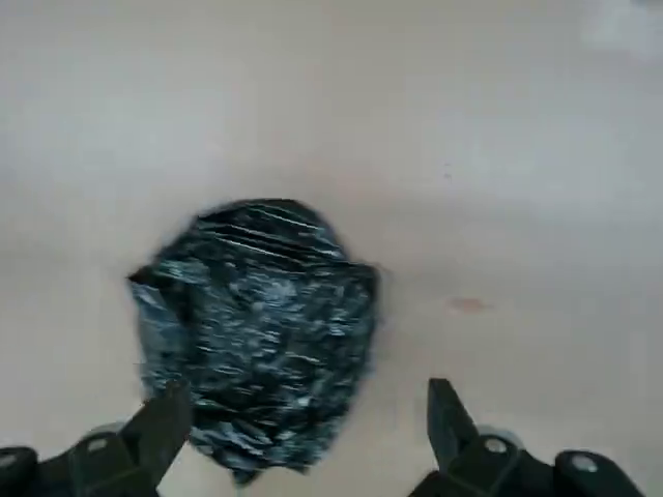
Operator: How far to the side of the end effector does the black bag seen at (x=260, y=321) lie? (Unit: inches) Format: JSON Use signs: + is right.
Robot: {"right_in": -4.0}
Operator: camera to the black bag seen at (x=260, y=321) distance pls
(Unit: inches) Format: JSON
Robot: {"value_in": 22.2}
